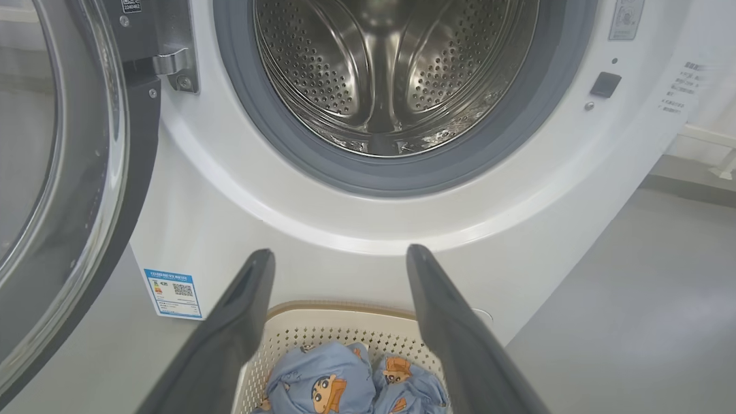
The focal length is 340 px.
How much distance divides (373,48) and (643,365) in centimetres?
75.0

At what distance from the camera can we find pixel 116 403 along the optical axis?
0.421 m

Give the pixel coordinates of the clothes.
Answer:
(350, 401)

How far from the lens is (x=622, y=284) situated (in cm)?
81.2

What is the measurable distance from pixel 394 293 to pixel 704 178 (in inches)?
60.12

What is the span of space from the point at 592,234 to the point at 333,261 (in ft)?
1.040

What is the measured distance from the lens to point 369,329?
0.482 metres

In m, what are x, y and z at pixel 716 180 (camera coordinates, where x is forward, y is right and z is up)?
(1.323, 1.340, 0.101)

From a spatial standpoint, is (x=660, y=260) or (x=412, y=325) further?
(x=660, y=260)

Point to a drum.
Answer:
(29, 163)

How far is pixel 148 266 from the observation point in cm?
43.3

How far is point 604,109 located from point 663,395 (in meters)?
0.568

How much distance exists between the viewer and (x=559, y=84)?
322mm

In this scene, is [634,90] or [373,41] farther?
[373,41]

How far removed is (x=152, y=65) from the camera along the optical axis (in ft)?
0.839

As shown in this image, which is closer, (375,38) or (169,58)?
(169,58)

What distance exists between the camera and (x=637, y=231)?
3.347 feet

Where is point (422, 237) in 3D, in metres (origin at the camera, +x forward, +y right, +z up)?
(0.434, 0.068, -0.039)

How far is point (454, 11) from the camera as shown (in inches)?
21.18
